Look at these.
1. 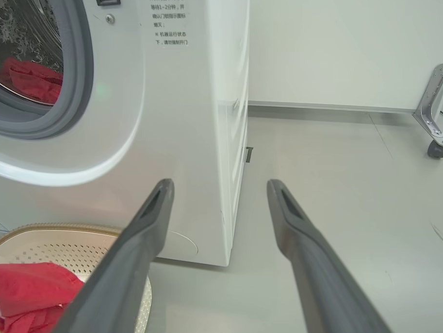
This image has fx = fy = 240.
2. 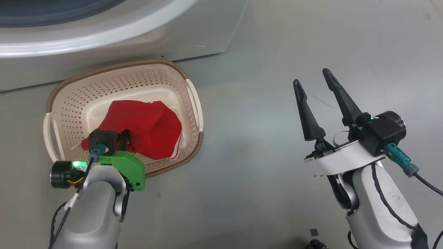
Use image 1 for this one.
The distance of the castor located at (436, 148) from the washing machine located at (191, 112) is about 74.0 centimeters.
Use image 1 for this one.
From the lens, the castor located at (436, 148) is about 65.4 centimeters away.
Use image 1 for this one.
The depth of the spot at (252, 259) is 45.1 centimeters.
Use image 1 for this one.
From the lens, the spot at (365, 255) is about 44.9 centimeters away.
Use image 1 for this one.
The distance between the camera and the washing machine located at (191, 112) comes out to 23.0 centimeters.
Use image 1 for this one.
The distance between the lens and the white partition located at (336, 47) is 68.6 centimeters.
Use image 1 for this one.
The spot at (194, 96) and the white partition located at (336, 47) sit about 63.4 centimeters from each other.
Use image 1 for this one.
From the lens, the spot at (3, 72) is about 37.7 centimeters away.
